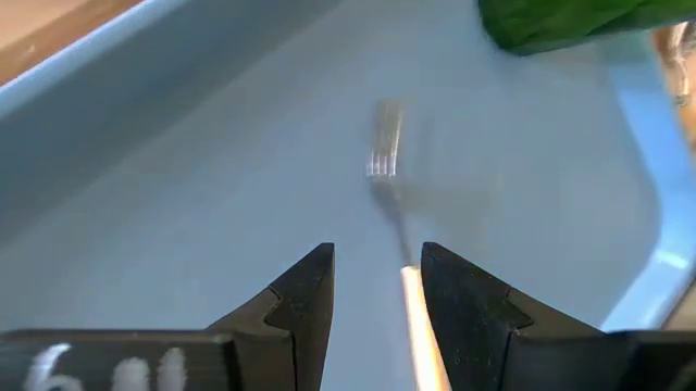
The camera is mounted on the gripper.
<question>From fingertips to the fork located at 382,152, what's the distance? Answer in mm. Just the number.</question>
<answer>98</answer>
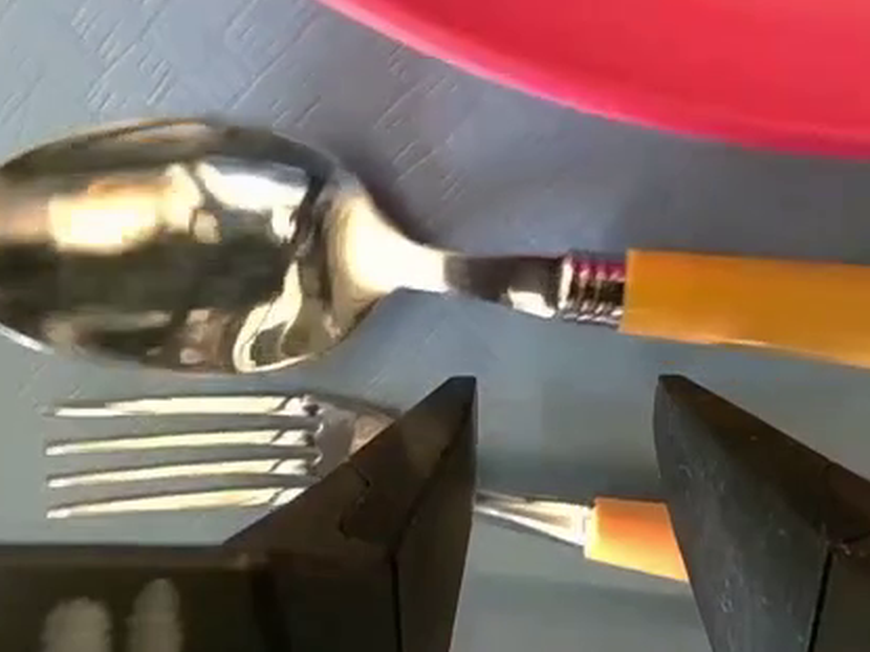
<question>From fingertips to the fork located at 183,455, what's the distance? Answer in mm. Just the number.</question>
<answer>77</answer>
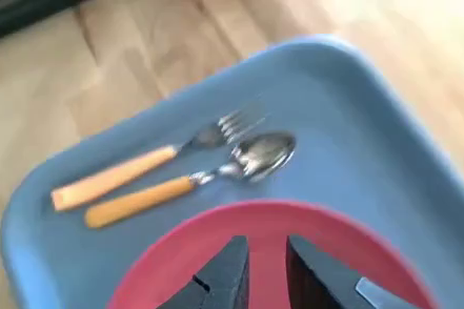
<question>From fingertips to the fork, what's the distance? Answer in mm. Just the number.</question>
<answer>216</answer>
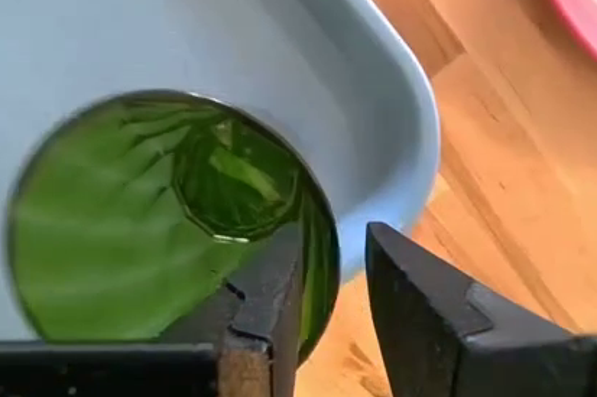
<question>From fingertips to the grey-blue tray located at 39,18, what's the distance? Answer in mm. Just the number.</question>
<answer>199</answer>
